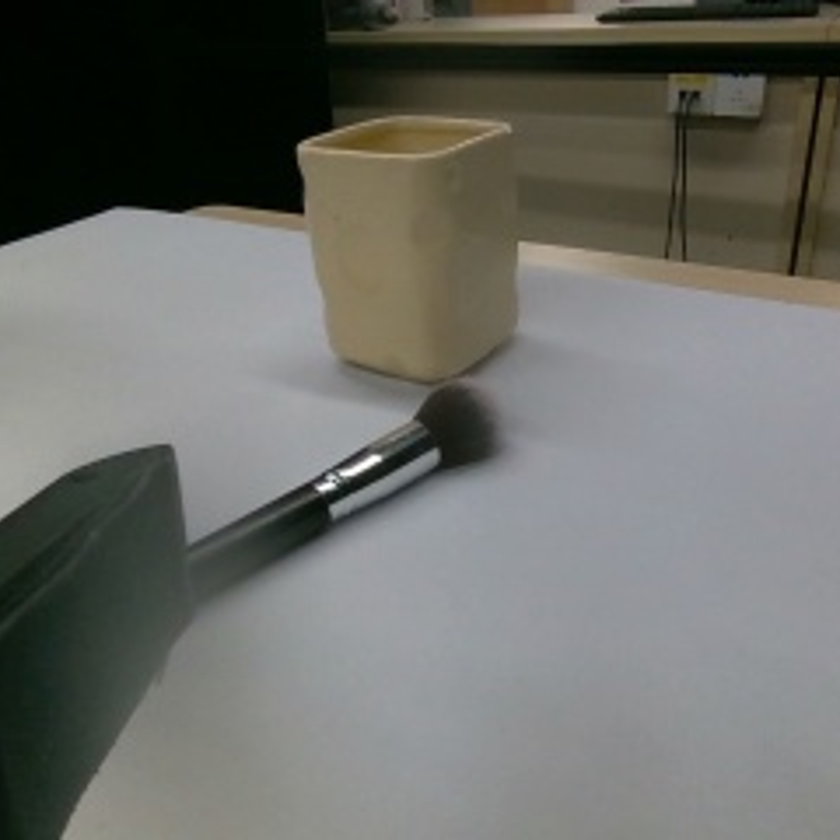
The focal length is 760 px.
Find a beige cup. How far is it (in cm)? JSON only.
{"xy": [411, 176], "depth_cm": 30.9}
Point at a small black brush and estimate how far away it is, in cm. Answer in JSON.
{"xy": [446, 439], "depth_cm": 29.8}
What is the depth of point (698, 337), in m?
0.40
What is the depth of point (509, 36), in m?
1.19
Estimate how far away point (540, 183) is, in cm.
163.9
